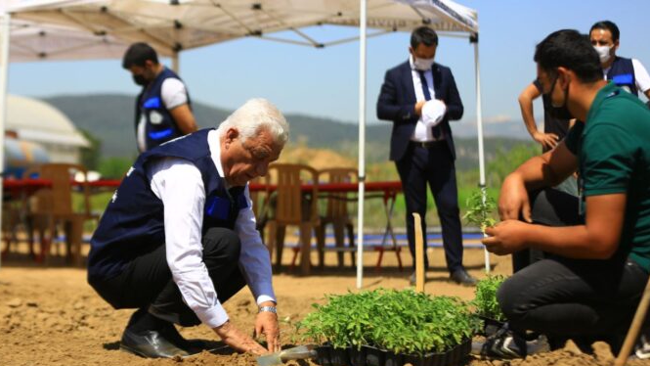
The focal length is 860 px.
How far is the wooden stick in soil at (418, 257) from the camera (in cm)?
403.5
